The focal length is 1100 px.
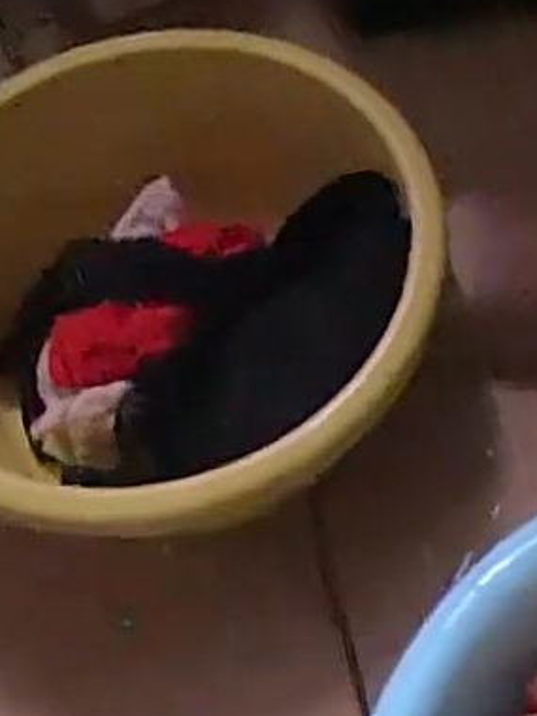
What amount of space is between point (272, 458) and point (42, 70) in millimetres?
289

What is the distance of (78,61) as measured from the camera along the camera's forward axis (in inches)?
25.14

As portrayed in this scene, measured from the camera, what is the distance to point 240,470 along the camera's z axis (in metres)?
0.493

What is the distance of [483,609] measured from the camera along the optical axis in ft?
1.403

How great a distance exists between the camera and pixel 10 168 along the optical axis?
666mm

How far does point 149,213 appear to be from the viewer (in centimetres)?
66.5

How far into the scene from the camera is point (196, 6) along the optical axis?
842 mm

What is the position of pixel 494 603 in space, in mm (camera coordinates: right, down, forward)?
(89, 97, 428)

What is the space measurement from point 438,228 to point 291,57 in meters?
0.170

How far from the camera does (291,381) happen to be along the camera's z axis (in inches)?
25.44

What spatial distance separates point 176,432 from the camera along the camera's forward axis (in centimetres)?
65.9

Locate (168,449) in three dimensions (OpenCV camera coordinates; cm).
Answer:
(-5.9, 5.5, 66.7)

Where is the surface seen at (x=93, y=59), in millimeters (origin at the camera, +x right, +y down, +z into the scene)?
(-100, -171, 641)

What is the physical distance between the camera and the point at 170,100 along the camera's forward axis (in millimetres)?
658
